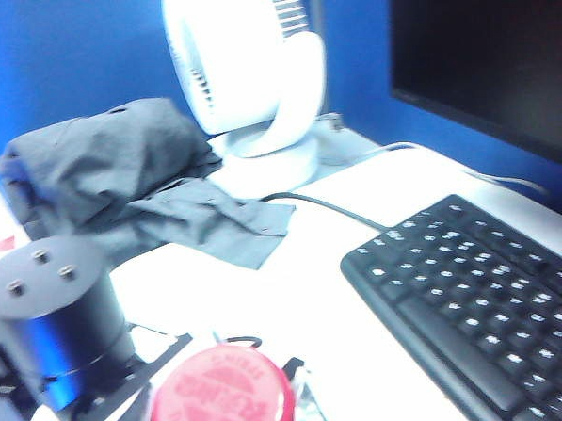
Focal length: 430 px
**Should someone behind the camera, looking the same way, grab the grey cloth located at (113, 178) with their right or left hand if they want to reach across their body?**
Right.

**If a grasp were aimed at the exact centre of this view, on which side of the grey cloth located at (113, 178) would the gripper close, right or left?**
Right.

